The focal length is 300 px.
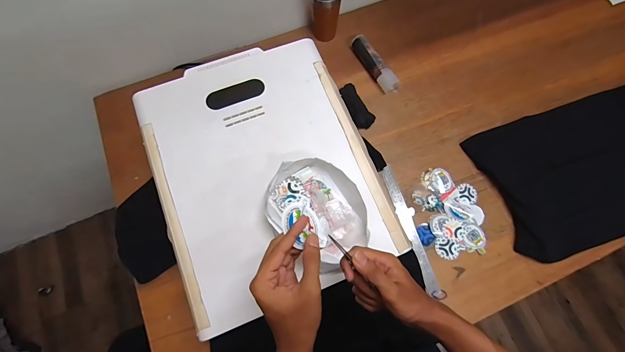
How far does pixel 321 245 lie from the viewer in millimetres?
365

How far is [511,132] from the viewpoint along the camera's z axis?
792 millimetres

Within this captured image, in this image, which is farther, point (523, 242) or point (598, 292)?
point (598, 292)

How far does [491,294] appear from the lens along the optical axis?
2.215ft

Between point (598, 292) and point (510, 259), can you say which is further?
point (598, 292)

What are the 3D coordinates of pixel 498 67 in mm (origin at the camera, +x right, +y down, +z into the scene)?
(530, -309, 849)

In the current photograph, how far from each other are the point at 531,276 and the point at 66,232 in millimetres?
1930

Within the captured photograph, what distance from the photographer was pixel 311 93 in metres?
0.635

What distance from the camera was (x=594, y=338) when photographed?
4.381ft

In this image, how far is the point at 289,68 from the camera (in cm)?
65.0

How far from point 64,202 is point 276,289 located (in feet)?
5.302

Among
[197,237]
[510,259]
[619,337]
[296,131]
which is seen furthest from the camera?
[619,337]

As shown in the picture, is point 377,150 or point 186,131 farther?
point 377,150

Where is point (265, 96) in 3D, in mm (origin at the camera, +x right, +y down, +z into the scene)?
(-96, -164, 635)

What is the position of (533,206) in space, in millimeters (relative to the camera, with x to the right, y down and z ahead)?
(521, 72, 692)

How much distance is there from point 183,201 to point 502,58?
0.917 meters

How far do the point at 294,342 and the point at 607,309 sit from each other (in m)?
1.841

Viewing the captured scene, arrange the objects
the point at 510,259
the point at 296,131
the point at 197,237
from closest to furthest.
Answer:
1. the point at 197,237
2. the point at 296,131
3. the point at 510,259

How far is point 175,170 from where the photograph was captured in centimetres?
58.5

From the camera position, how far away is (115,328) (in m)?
1.423

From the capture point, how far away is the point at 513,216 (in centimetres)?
70.7

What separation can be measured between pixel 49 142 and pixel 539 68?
1.909 m

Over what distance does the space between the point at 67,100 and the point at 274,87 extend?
4.219 feet
